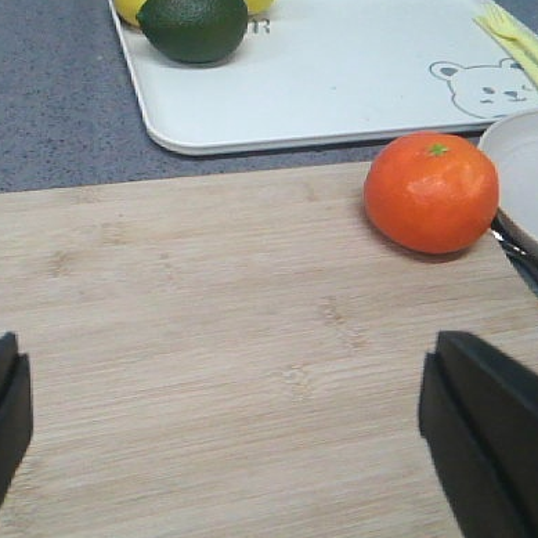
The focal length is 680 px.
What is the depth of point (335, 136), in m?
0.471
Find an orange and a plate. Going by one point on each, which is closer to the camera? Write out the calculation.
Orange: pixel (433, 184), depth ~ 35.3 cm
Plate: pixel (378, 57), depth ~ 59.2 cm
Comparison: 35.3 < 59.2
Answer: orange
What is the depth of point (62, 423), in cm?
28.1
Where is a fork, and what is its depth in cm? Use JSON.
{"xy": [497, 18], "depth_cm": 65.4}
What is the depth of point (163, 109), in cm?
49.3
